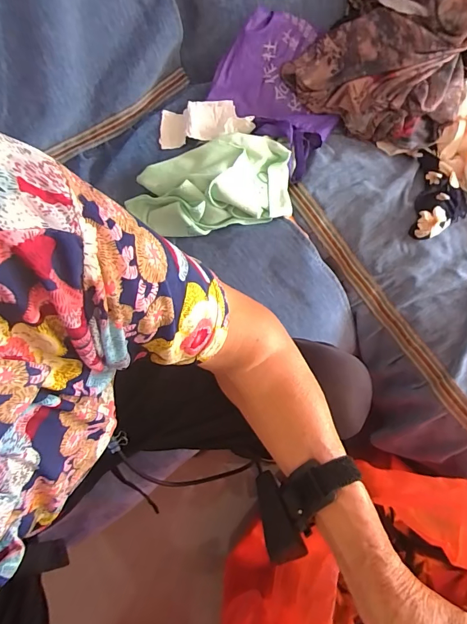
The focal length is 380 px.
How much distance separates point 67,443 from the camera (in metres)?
0.28

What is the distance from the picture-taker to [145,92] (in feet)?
2.07

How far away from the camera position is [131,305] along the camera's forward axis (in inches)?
8.78

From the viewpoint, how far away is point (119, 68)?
0.61 meters

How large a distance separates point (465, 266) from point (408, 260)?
7.4 cm

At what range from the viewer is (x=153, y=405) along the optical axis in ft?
1.42

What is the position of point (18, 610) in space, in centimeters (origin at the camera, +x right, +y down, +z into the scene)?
(-22.3, 31.0, 39.7)

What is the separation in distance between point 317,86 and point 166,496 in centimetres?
105.0

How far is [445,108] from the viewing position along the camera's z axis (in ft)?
1.85

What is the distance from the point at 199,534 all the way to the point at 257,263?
3.959 ft

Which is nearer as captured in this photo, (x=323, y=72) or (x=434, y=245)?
(x=434, y=245)

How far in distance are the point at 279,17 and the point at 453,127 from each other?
318 millimetres

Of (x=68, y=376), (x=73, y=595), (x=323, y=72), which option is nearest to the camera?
(x=68, y=376)

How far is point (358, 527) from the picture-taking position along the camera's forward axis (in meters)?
0.29

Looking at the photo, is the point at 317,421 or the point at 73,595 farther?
the point at 73,595

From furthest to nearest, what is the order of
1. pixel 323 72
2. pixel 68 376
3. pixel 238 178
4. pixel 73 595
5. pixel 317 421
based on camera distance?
pixel 73 595
pixel 323 72
pixel 238 178
pixel 317 421
pixel 68 376

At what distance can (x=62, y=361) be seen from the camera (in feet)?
0.74

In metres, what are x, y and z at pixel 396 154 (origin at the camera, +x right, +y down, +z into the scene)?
(0.267, -0.258, 0.626)

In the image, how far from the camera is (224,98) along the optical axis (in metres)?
0.62

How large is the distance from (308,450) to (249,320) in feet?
0.40

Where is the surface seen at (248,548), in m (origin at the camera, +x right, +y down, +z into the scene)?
(0.025, 0.402, 0.649)

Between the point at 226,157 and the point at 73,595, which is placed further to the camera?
the point at 73,595

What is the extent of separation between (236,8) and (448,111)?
37.1cm
